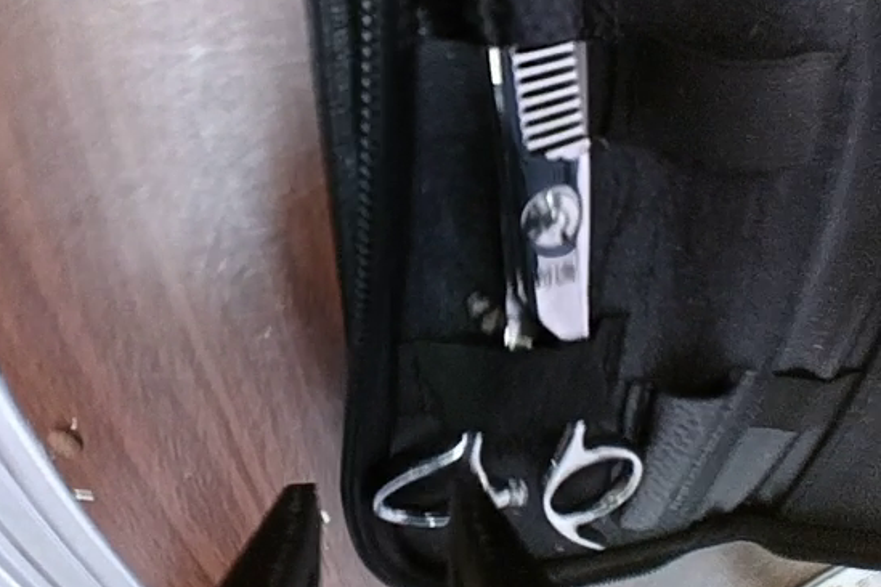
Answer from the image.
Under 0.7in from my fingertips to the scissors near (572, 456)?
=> no
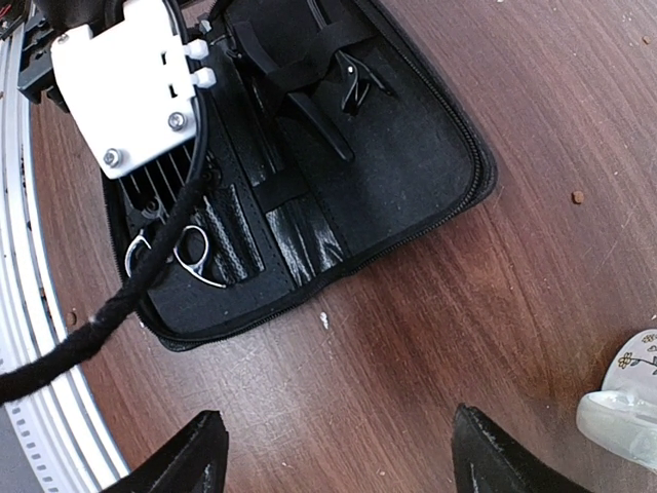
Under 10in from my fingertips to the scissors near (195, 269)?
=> yes
